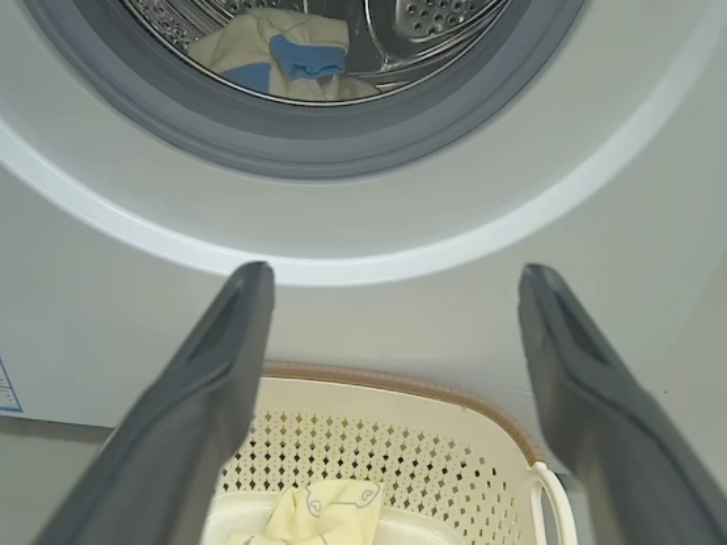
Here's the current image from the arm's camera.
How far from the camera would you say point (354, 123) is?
About 408 mm

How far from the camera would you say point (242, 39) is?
About 534 mm

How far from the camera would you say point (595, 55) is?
About 354 mm

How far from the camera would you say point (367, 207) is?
About 439 mm

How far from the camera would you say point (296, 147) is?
About 410 mm

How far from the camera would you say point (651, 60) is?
About 350 mm

